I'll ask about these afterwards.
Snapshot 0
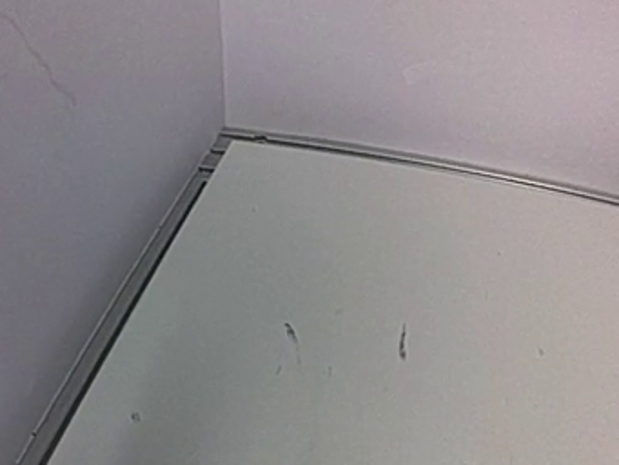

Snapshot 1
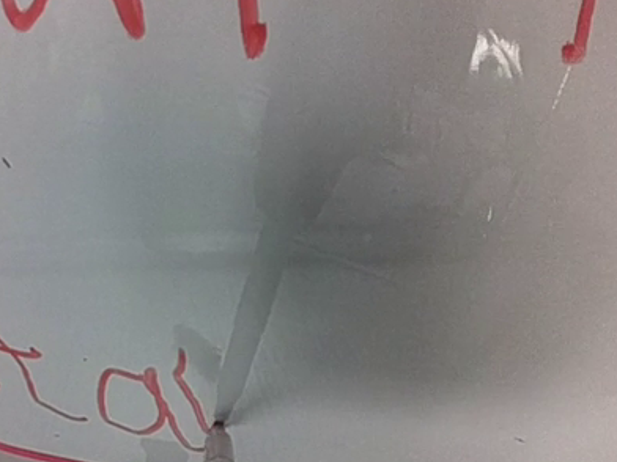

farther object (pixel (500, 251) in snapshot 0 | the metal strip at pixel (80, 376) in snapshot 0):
pixel (500, 251) in snapshot 0
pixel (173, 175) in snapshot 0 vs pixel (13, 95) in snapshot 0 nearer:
pixel (13, 95) in snapshot 0
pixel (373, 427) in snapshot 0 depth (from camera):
29 cm
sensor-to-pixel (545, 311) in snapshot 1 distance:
11 cm
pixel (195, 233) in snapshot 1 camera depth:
11 cm
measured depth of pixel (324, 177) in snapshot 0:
47 cm
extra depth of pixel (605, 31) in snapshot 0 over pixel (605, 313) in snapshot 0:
6 cm
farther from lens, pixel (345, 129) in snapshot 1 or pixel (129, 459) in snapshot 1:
pixel (129, 459) in snapshot 1
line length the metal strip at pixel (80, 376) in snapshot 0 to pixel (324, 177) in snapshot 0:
24 cm
